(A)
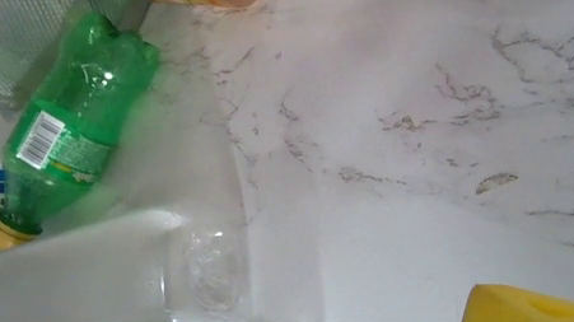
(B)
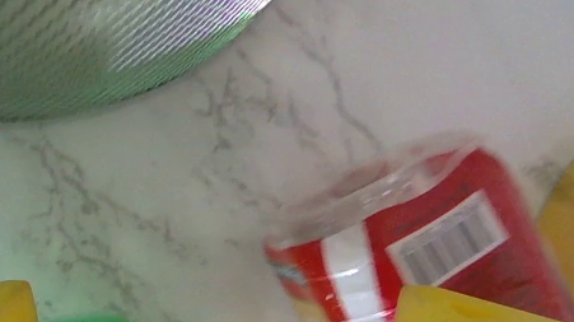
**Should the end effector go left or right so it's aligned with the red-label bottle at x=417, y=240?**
Right, I think.

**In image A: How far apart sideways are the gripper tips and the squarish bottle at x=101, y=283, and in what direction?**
51 mm left or so.

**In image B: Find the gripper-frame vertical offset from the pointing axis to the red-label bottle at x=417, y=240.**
Around 7 mm up, I think.

